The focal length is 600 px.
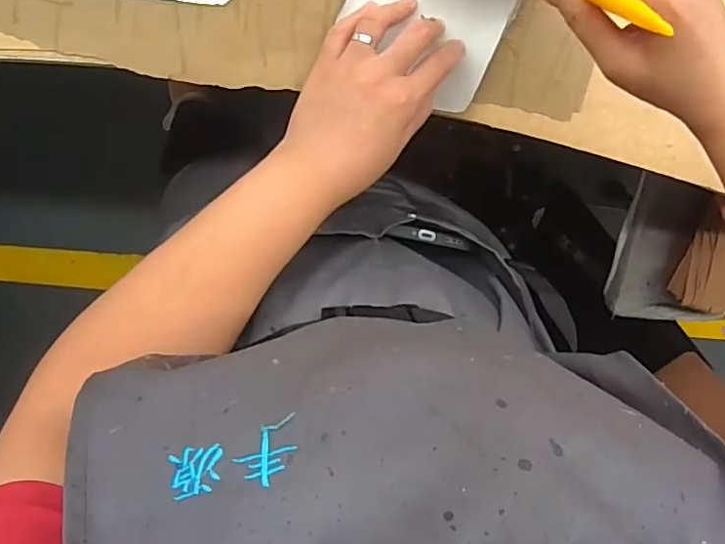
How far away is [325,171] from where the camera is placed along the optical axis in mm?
337

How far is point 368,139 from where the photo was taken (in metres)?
0.341

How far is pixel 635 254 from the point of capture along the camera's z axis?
2.288 feet

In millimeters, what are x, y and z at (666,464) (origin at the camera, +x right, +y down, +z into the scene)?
(100, 64, 175)

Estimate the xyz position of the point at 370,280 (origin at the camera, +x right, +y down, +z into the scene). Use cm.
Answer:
(0.5, 0.5, 37.0)

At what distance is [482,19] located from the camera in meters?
0.370

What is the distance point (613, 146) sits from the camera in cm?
41.6

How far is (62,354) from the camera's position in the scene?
26.6 cm

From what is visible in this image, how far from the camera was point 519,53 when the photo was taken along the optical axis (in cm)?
39.1

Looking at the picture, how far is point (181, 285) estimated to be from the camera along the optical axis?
29.8cm

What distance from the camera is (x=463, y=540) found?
14.1 cm
